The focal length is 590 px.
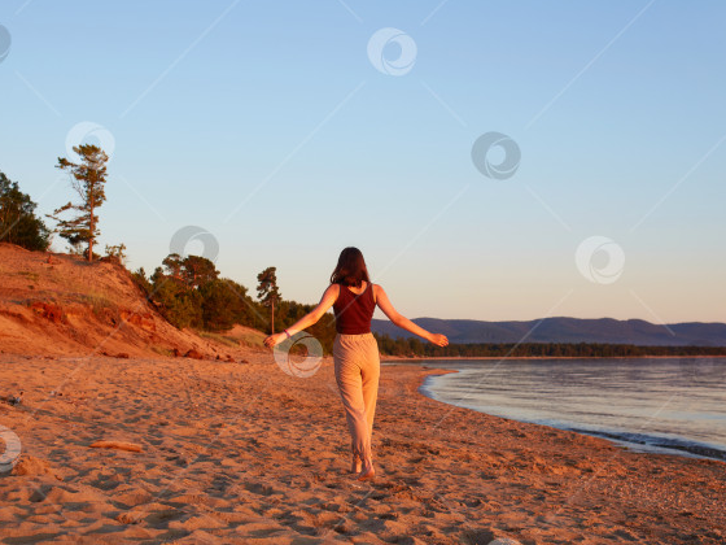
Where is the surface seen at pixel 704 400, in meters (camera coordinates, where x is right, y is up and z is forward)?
(14.31, -5.36, 24.66)

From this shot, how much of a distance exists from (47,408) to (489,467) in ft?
21.8

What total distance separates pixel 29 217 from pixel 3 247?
487 centimetres

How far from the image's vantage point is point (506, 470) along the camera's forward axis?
8228 mm

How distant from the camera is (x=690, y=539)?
5.57 m

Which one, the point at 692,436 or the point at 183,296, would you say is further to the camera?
the point at 183,296

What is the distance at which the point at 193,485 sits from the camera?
207 inches

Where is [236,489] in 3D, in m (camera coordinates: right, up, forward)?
(-1.12, -1.93, 5.28)

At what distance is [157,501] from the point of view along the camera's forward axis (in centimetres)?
460

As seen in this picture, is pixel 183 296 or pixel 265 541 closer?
pixel 265 541

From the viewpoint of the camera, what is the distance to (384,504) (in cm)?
529

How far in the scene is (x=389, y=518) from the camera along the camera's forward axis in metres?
4.80

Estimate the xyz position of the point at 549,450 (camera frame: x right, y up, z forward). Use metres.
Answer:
(3.49, -3.35, 11.09)

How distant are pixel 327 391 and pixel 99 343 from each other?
332 inches

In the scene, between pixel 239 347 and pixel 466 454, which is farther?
pixel 239 347

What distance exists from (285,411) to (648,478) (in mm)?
6908

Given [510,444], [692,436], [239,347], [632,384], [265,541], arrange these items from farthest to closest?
[239,347], [632,384], [692,436], [510,444], [265,541]

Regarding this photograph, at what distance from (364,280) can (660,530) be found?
3830 mm

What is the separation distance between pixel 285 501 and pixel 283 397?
10.6 m

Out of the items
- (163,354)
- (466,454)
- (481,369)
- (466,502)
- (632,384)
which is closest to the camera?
(466,502)

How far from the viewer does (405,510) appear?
513 centimetres

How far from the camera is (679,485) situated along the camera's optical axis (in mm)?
8554

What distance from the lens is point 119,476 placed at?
5.29 metres
